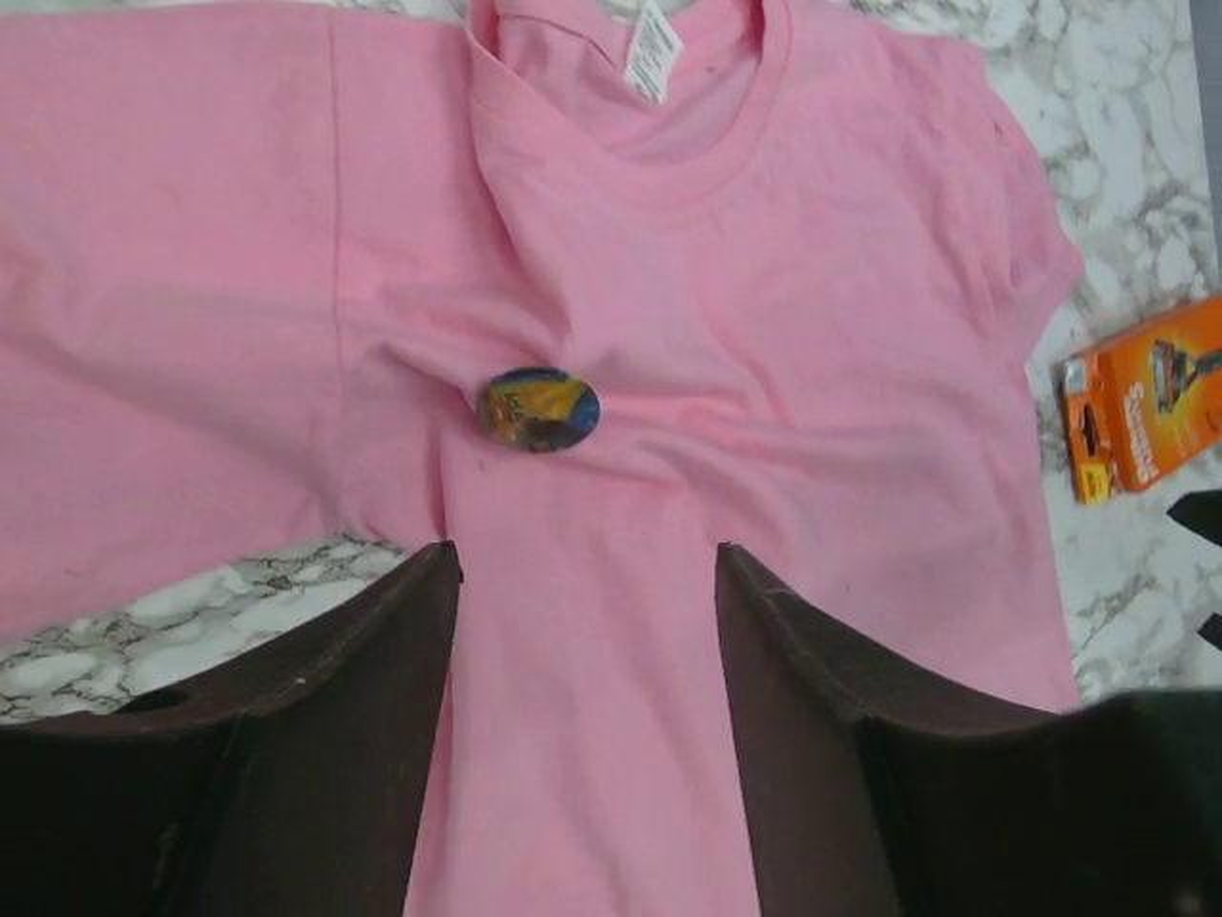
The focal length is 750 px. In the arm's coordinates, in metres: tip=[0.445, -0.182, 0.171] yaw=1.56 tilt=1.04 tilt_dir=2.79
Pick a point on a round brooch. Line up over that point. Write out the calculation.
Round brooch: at (537, 409)
Spot straight below the gripper: (402, 545)
Offset right in the picture ≈ 0.038 m
Offset up in the picture ≈ 0.048 m
Picture right, in the arm's axes = (cos(yaw), sin(yaw)) = (cos(1.56), sin(1.56)) = (0.011, 1.000)
Picture up, in the arm's axes = (-sin(yaw), cos(yaw)) = (-1.000, 0.011)
Move = offset right * picture right + offset up * picture up = 0.038 * (0.011, 1.000) + 0.048 * (-1.000, 0.011) = (-0.048, 0.039) m
Goal = tip + move = (0.445, -0.182) + (-0.048, 0.039) = (0.397, -0.143) m
Length of the move = sqrt((-0.048)^2 + 0.039^2) = 0.062 m
Lined up to begin with (within 0.02 m)? 0.062 >= 0.02, so no
